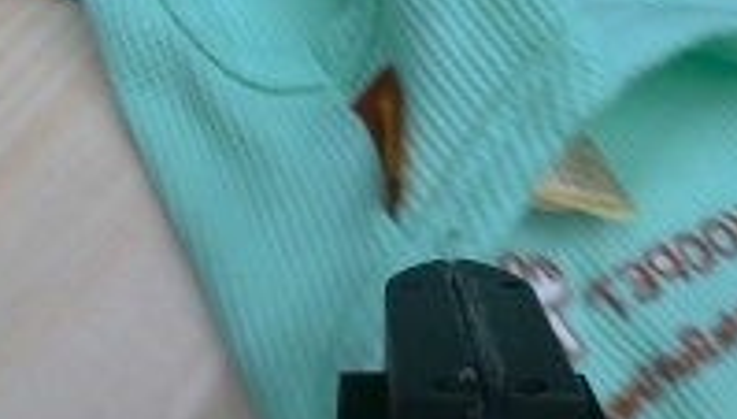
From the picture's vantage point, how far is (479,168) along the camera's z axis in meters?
0.131

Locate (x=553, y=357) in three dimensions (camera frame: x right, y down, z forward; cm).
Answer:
(1.9, 1.5, 8.1)

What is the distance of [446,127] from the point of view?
0.457 ft

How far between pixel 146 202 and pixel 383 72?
5.5 centimetres

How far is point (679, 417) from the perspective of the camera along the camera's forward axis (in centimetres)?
15.2

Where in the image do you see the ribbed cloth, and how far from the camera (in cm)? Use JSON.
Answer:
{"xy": [709, 205], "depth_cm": 17.5}

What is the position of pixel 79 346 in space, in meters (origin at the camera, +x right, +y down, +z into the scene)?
(-0.055, 0.026, 0.151)

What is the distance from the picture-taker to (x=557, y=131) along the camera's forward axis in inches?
4.87

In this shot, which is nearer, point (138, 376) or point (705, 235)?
point (138, 376)

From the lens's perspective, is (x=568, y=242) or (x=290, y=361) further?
(x=568, y=242)

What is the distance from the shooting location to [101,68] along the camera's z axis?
0.182 meters

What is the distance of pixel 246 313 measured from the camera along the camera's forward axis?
0.151 m

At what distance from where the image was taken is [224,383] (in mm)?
150

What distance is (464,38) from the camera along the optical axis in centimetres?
14.2

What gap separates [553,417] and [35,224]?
0.123m

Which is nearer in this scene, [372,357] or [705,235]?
[372,357]

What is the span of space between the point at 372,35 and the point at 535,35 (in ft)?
0.138

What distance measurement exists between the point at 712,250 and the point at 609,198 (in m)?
0.027
